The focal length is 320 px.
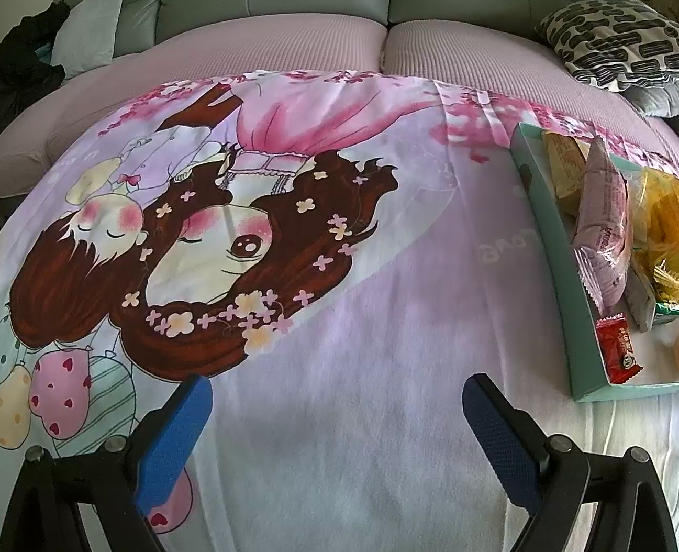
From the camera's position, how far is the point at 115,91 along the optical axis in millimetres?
458

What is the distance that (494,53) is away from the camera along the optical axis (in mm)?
434

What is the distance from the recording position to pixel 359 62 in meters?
0.44

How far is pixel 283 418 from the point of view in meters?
0.13

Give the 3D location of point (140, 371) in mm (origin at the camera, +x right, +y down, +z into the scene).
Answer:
(-107, 51, 144)

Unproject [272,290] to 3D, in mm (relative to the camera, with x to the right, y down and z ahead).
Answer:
(-36, 8, 172)

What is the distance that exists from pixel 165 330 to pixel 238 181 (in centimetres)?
12.1

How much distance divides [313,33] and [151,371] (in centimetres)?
65.8

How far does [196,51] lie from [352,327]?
67.1 cm

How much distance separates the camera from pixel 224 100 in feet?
0.98

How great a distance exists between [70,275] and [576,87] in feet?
2.38

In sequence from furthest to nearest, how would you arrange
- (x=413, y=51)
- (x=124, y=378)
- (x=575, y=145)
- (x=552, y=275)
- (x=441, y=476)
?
(x=413, y=51), (x=575, y=145), (x=552, y=275), (x=124, y=378), (x=441, y=476)

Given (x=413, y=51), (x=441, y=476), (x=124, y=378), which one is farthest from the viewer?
(x=413, y=51)

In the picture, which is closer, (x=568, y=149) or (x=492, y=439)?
(x=492, y=439)

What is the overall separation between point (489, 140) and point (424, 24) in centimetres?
62.6

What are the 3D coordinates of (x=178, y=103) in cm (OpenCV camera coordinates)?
(-19.2, -20.9, 31.1)

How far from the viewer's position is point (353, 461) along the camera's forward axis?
0.401ft

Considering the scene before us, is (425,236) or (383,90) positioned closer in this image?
(425,236)

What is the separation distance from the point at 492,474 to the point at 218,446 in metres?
0.13

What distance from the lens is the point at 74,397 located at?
13.0 centimetres

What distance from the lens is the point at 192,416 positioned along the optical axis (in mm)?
88

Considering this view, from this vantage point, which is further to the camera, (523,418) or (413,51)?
(413,51)

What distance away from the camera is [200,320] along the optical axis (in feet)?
0.53
